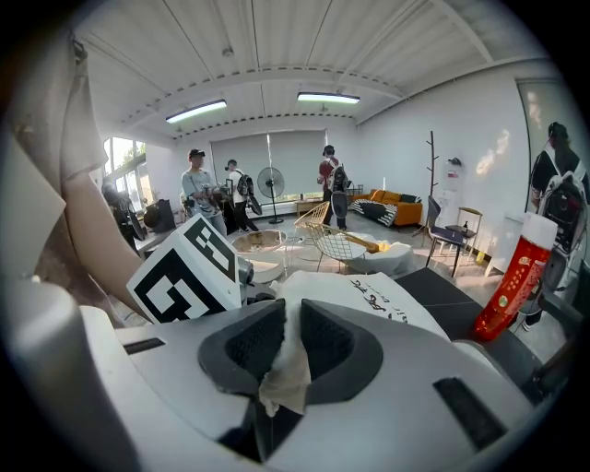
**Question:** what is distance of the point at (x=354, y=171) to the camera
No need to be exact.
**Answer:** 154 inches.

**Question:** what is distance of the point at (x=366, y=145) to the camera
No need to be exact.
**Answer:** 132 inches.

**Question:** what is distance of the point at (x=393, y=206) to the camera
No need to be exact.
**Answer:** 92 inches.

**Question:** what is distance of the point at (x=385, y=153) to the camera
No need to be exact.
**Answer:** 110 inches.

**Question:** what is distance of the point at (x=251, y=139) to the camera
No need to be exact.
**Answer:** 137 inches.

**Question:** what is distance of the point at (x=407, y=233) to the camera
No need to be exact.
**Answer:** 84 inches.

